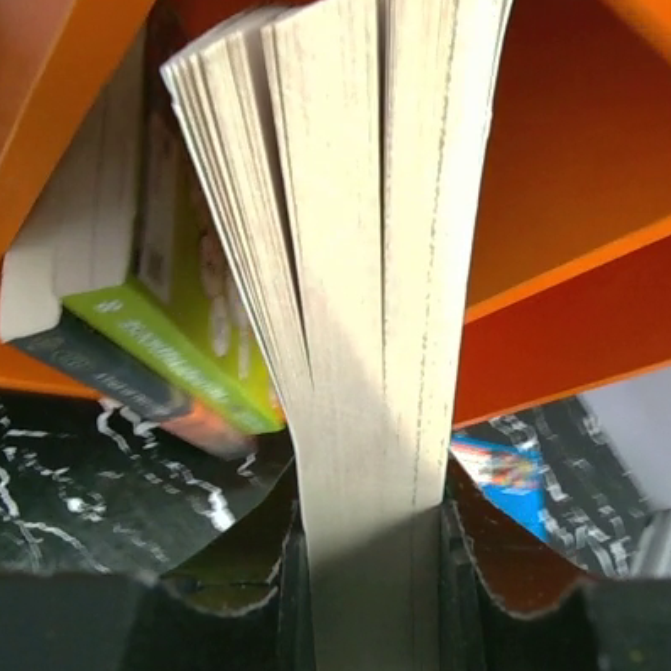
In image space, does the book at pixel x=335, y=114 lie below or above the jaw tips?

above

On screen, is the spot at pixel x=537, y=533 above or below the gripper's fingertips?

below

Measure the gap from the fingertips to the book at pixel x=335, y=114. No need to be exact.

4 in

